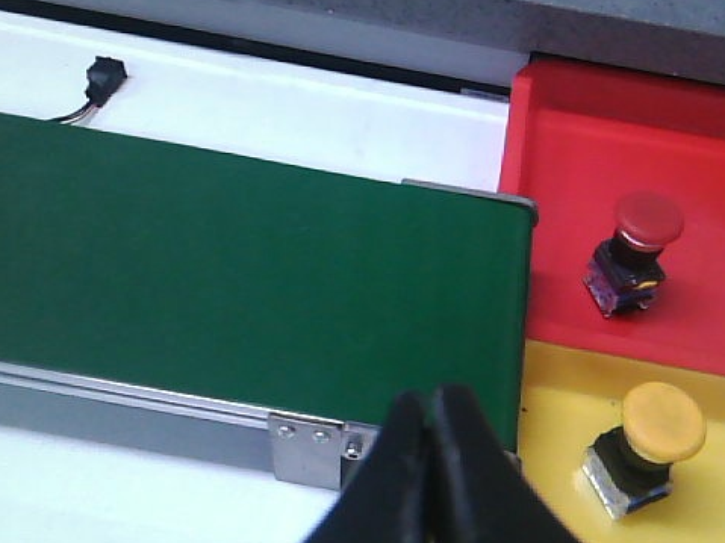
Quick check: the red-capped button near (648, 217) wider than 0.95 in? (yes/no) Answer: yes
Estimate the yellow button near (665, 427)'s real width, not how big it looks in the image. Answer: 1.5 in
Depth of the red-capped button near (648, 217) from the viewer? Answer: 16.2 in
